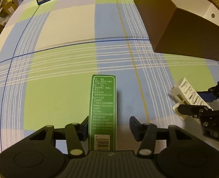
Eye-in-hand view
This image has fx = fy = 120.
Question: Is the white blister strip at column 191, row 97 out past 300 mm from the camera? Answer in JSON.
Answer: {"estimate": false}

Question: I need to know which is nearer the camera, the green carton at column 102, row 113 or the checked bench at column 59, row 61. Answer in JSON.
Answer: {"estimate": "green carton"}

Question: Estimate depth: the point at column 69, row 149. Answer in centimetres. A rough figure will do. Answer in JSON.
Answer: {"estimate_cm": 6}

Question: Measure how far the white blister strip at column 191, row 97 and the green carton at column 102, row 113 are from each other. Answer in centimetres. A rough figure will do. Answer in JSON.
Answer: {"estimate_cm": 14}

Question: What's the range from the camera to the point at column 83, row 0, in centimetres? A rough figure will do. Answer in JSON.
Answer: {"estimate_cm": 30}

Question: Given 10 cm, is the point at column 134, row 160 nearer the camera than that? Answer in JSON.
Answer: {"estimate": true}

